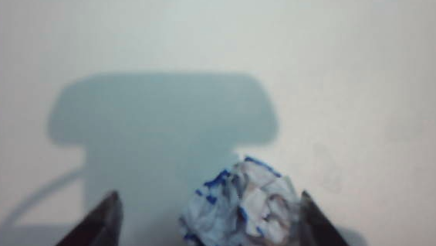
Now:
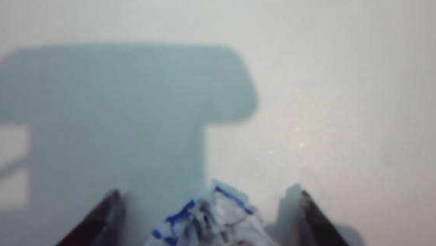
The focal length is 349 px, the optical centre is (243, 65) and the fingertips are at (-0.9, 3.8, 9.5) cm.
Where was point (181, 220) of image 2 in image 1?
[217, 184]
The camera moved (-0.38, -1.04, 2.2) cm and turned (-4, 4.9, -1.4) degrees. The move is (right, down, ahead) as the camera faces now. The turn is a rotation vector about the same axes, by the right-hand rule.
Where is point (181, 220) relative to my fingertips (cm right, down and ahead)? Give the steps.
In image 1: (217, 184)
Lens distortion: small
Corrected for the turn = (217, 184) rotated by (4, -4.9, 1.4) degrees = (185, 157)
Shift in y = 157 - 220 = -63 px
Pixels from centre = 157 - 65 = 92 px
Depth = (focal length · move down - pixels from centre · move ahead) / shift = (349 · (-1.04) - 92 · 2.2) / (-63) = (-362.96 - 202.4) / (-63) = -565.36 / (-63) = 9.0 cm
Right of the camera = (x - centre x) · depth / focal length = (181 - 243) · 9.0 / 349 = -1.6 cm
Down from the camera = (y - centre y) · depth / focal length = (220 - 65) · 9.0 / 349 = 4.0 cm
From the fingertips = (right, down, depth) - fingertips = (-1.6, 4.0, 9.0) - (-0.9, 3.8, 9.5) = (-0.7, 0.2, -0.5) cm
Between the fingers? yes
